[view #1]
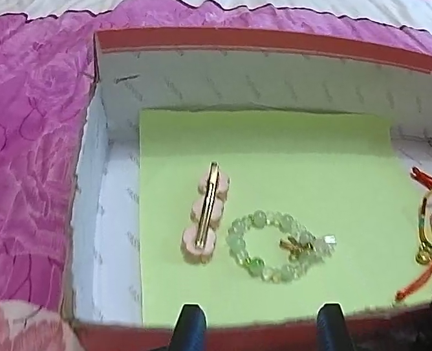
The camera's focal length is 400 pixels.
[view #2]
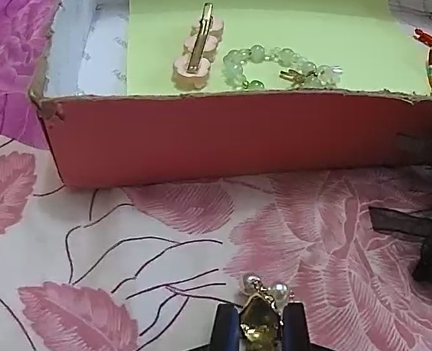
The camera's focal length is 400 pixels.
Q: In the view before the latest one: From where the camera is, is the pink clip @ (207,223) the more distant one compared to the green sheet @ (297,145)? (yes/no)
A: no
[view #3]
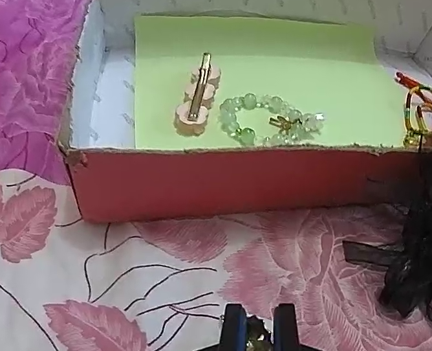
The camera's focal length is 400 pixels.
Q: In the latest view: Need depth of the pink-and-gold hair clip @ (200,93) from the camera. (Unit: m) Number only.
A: 0.231
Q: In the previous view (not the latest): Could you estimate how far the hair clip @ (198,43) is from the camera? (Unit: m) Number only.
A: 0.203
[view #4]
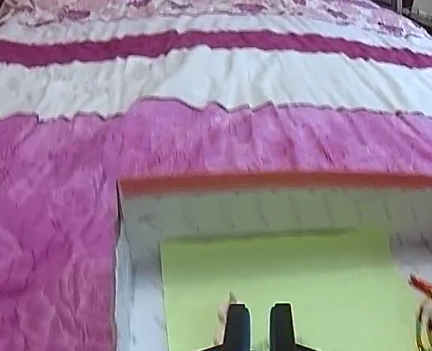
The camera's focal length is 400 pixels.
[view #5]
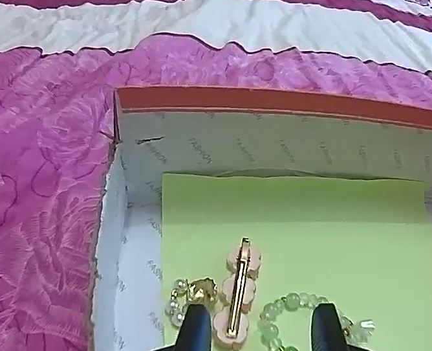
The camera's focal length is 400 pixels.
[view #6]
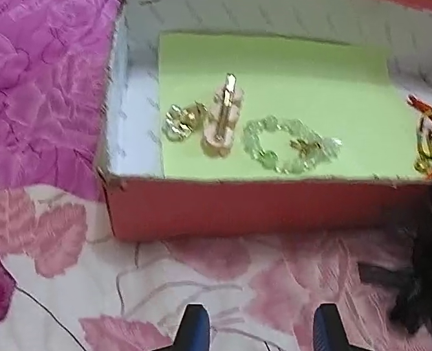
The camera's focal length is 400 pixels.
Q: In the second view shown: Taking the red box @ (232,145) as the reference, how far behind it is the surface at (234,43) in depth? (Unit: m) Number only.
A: 0.078
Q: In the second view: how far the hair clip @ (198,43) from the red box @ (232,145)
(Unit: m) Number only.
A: 0.087
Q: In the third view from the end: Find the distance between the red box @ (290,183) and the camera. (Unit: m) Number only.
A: 0.266
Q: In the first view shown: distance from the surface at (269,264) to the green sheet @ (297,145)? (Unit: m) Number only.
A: 0.105
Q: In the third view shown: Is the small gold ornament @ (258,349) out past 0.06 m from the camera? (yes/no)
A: yes
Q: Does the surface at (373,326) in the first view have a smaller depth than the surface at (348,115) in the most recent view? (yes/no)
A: yes
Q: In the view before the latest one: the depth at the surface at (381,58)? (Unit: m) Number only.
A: 0.533
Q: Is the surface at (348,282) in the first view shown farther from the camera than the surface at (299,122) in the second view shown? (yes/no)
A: yes
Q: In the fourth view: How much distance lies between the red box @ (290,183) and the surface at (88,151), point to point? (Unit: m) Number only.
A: 0.232
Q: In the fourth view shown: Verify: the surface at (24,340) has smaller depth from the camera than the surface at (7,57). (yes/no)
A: yes
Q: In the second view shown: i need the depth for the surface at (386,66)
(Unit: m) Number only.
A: 0.221
